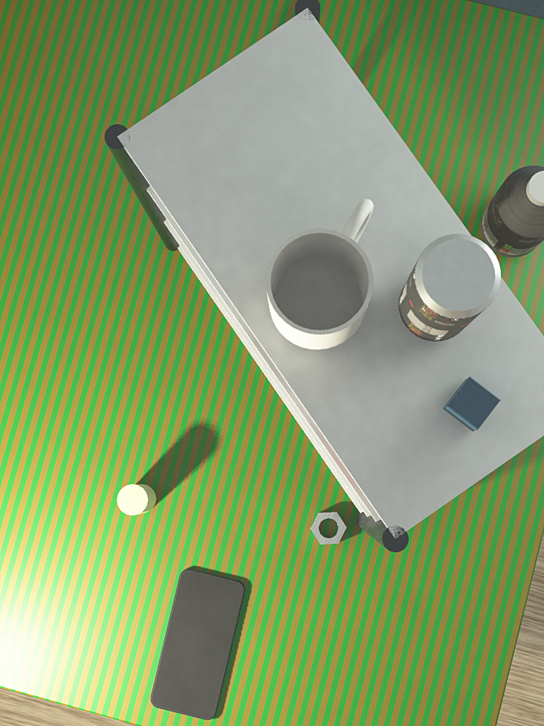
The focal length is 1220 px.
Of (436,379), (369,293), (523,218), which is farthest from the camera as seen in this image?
(523,218)

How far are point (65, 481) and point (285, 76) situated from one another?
0.552 metres

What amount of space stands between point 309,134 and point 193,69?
459 millimetres

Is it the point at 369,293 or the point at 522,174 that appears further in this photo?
the point at 522,174

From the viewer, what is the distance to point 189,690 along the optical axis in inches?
48.99

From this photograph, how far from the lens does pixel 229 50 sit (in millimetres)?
1316

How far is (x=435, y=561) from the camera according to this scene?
1259mm

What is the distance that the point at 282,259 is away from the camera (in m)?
0.825

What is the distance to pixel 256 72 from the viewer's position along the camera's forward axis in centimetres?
90.1

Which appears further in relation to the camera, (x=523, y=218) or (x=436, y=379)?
(x=523, y=218)

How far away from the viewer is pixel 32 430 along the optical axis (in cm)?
128.2

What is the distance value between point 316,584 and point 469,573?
0.159 metres

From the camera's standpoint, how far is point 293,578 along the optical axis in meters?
1.261

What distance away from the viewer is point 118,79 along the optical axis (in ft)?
4.318

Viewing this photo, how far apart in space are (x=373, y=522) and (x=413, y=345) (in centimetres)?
19.5

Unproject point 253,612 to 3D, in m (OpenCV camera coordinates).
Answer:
(-0.019, 0.258, 1.259)

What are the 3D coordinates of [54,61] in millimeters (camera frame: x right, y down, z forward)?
(-236, -327, 1320)
